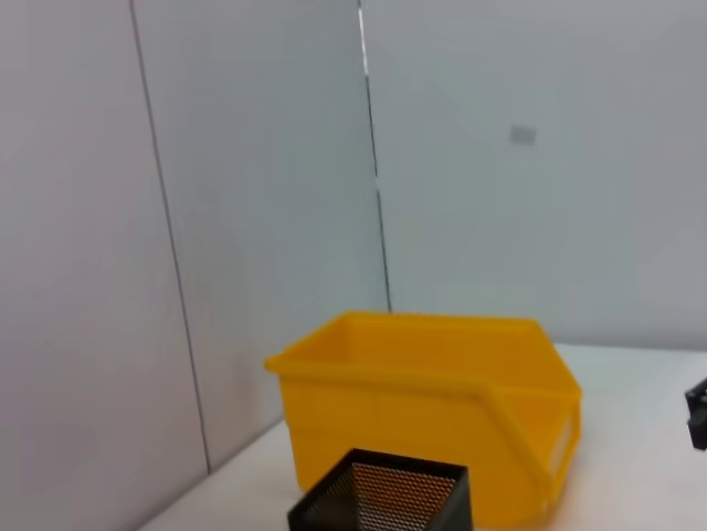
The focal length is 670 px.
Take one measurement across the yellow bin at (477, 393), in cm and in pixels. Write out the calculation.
Actual size ≈ 23.5 cm
Opposite edges: (285, 414), (579, 426)
Apparent size = √((579 − 285)² + (426 − 414)²) = 294 px
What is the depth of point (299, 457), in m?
0.552
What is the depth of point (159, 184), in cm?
57.4
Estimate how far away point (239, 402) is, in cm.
66.4
